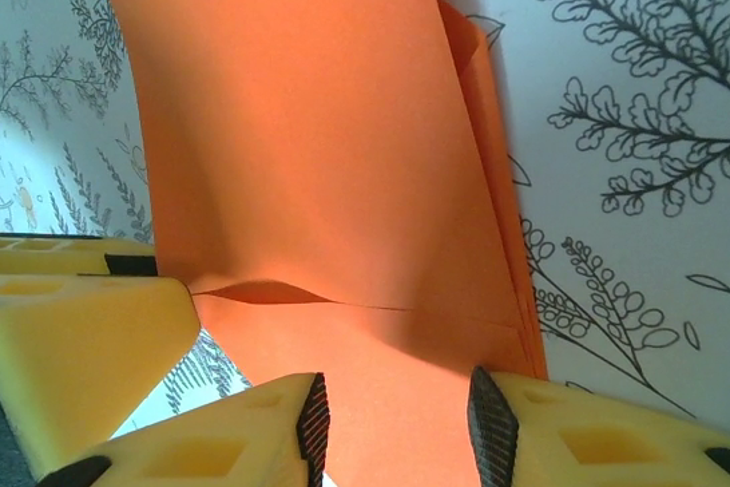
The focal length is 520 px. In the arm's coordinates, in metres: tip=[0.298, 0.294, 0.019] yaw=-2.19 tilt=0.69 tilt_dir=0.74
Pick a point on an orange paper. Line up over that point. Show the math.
Orange paper: at (302, 115)
Going straight down, the gripper lands at: (429, 374)
Gap right in the image ≈ -0.027 m
Gap up in the image ≈ 0.047 m
Image right, in the arm's axes = (cos(yaw), sin(yaw)) = (cos(-2.19), sin(-2.19)) = (-0.580, -0.814)
Image up, in the arm's axes = (-sin(yaw), cos(yaw)) = (0.814, -0.580)
Move = gap right × image right + gap up × image up = -0.027 × (-0.580, -0.814) + 0.047 × (0.814, -0.580) = (0.054, -0.005) m
New position = tip + move = (0.298, 0.294) + (0.054, -0.005) = (0.352, 0.289) m
Distance to move = √(0.054² + (-0.005)²) = 0.054 m
Already lined up (within 0.02 m)? 0.054 ≥ 0.02, so no
